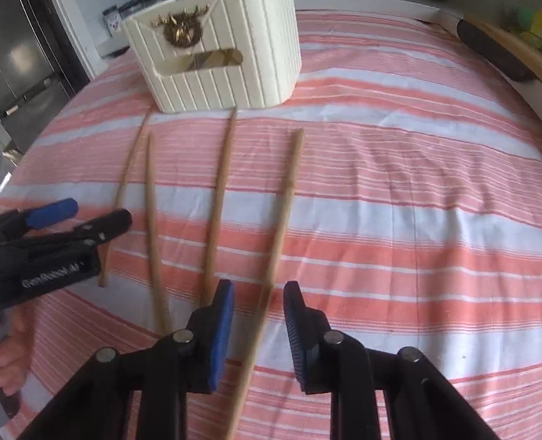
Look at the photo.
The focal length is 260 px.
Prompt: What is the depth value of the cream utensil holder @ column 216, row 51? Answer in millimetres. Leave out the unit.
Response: 189

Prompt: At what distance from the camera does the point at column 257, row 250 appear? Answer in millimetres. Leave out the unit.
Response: 154

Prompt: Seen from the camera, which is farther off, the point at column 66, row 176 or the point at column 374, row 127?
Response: point at column 66, row 176

